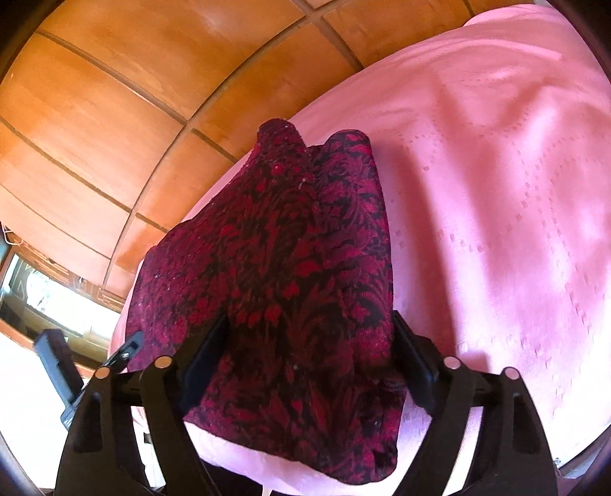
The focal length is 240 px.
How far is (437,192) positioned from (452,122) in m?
0.076

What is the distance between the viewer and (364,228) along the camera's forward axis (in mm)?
116

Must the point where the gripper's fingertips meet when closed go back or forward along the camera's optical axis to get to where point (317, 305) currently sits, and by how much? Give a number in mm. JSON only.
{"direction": "back", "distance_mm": 38}

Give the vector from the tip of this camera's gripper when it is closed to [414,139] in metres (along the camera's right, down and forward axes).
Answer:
(0.085, -0.127, 0.025)

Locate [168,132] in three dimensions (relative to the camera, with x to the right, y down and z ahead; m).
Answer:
(-0.338, -0.302, 0.455)

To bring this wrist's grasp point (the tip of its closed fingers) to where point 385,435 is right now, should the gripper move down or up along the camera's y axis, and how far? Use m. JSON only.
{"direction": "down", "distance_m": 0.042}

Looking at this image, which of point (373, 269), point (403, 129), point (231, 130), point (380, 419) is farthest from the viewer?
point (231, 130)

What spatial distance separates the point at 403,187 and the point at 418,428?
14.4cm

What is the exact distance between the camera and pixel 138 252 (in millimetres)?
771

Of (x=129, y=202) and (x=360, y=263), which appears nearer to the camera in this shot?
(x=360, y=263)

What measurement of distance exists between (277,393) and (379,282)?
0.216ft

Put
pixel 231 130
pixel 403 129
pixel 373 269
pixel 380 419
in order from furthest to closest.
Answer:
pixel 231 130, pixel 403 129, pixel 373 269, pixel 380 419

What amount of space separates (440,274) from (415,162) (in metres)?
0.087

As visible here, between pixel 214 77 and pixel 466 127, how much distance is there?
497 mm

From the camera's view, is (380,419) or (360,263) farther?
(360,263)

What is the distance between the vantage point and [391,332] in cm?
9.5

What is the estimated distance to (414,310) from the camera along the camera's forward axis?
0.354ft

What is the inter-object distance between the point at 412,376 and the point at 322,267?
0.194 ft

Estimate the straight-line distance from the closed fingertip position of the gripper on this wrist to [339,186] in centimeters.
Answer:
8.0

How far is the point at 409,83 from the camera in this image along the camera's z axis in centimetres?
20.3

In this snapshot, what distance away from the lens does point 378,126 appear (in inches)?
7.55

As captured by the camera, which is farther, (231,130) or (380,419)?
(231,130)

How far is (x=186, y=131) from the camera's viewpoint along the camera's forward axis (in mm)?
467

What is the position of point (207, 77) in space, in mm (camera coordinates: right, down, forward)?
(-212, -387, 373)

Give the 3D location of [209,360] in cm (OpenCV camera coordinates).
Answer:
(-4.1, 4.5, 8.7)

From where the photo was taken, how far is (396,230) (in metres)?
0.135

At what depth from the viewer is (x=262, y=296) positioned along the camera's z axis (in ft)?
0.338
